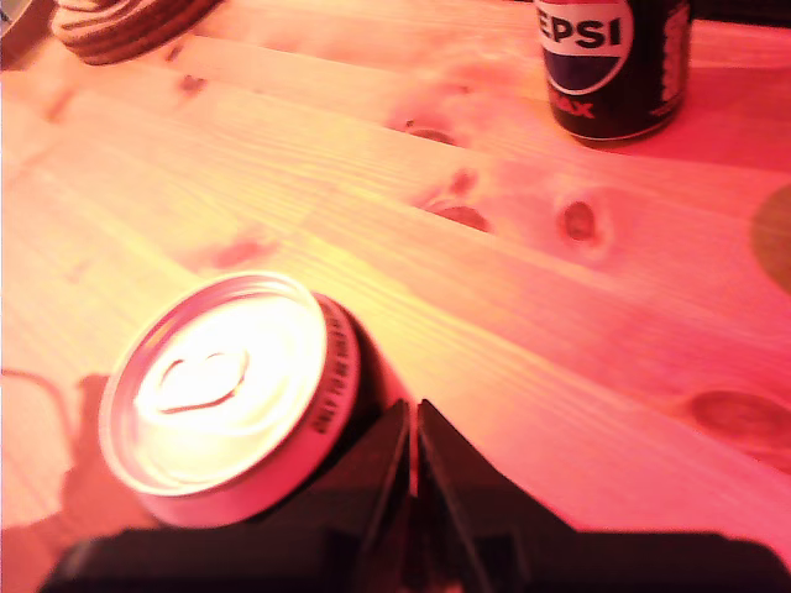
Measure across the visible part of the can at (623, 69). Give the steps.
True size ≈ 6.3 cm
Edge pixels: (545, 69), (687, 69)
Size in the image = 687 - 545 = 142 px
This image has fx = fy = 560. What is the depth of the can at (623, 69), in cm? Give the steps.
Depth = focal length · true size / size in the image = 560 · 6.3 / 142 = 24.8 cm
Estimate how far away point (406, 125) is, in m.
0.345
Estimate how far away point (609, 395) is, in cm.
21.0
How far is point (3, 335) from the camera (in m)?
0.353
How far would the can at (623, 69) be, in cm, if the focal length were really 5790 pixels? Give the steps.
Depth = focal length · true size / size in the image = 5790 · 6.3 / 142 = 256.9 cm
